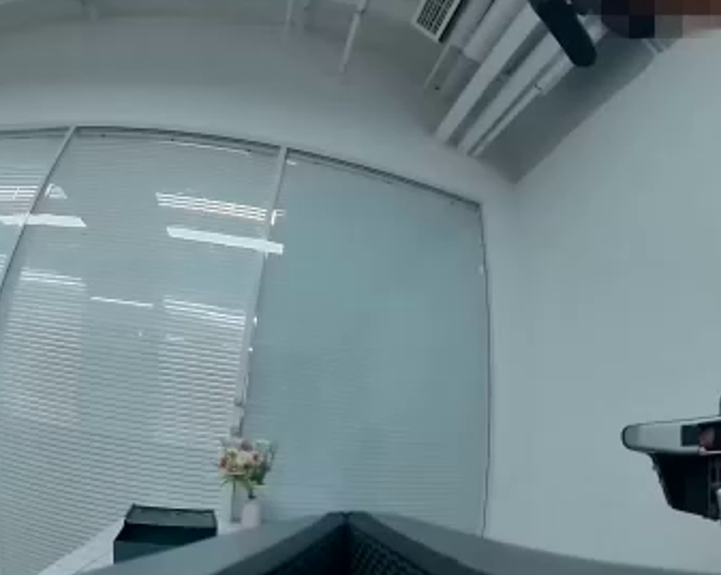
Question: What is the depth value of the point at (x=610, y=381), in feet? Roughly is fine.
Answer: 4 ft

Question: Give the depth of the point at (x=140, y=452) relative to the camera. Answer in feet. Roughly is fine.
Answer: 3 ft

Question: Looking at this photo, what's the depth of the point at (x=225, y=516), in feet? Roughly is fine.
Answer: 3 ft

